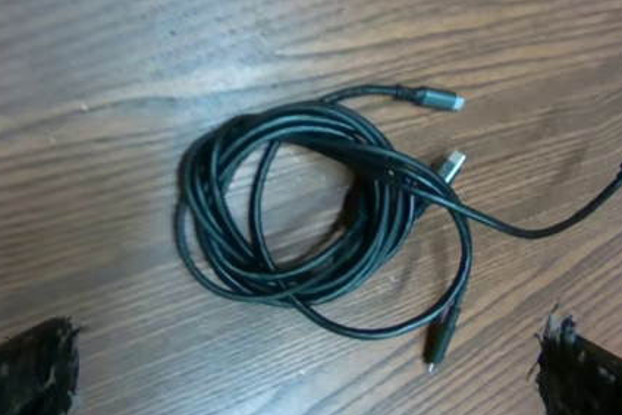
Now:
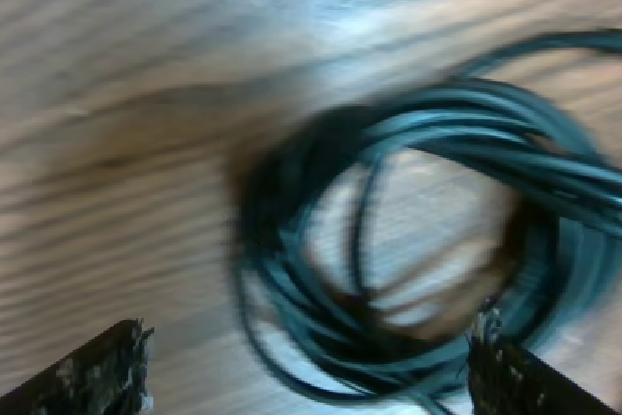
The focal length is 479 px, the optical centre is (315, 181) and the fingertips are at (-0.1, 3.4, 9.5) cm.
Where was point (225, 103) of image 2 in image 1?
[177, 109]
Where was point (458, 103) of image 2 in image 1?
[314, 117]
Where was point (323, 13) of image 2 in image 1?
[238, 63]
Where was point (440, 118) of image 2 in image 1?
[303, 123]
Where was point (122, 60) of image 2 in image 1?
[115, 78]
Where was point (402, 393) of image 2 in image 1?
[284, 296]
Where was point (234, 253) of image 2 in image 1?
[175, 205]
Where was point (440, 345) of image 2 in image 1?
[306, 263]
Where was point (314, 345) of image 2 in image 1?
[227, 262]
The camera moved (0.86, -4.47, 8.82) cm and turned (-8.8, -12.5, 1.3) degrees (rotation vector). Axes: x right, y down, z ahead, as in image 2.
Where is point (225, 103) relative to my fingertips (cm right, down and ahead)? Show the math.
Same point in image 1: (177, 109)
Lens distortion: small
Without the rotation = (177, 109) rotated by (8.8, 12.5, -1.3) degrees = (280, 37)
Parallax in y = 37 - 103 = -66 px
Pixels from centre = 37 - 181 = -144 px
Depth = (focal length * move down - pixels from centre * move ahead) / parallax = (479 * (-4.47) - (-144) * 8.82) / (-66) = (-2141.13 - (-1270.08)) / (-66) = -871.05 / (-66) = 13.2 cm
Right of the camera = (x - centre x) * depth / focal length = (225 - 315) * 13.2 / 479 = -2.5 cm
Down from the camera = (y - centre y) * depth / focal length = (103 - 181) * 13.2 / 479 = -2.1 cm
From the fingertips = (right, down, depth) - fingertips = (-2.5, -2.1, 13.2) - (-0.1, 3.4, 9.5) = (-2.4, -5.5, 3.7) cm
Between the fingers? no
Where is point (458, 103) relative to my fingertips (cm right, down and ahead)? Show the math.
Same point in image 1: (314, 117)
Lens distortion: small
Without the rotation = (314, 117) rotated by (8.8, 12.5, -1.3) degrees = (420, 36)
Parallax in y = 36 - 103 = -67 px
Pixels from centre = 36 - 181 = -145 px
Depth = (focal length * move down - pixels from centre * move ahead) / parallax = (479 * (-4.47) - (-145) * 8.82) / (-67) = (-2141.13 - (-1278.9)) / (-67) = -862.23 / (-67) = 12.9 cm
Right of the camera = (x - centre x) * depth / focal length = (458 - 315) * 12.9 / 479 = 3.9 cm
Down from the camera = (y - centre y) * depth / focal length = (103 - 181) * 12.9 / 479 = -2.1 cm
From the fingertips = (right, down, depth) - fingertips = (3.9, -2.1, 12.9) - (-0.1, 3.4, 9.5) = (4.0, -5.5, 3.4) cm
Between the fingers? no
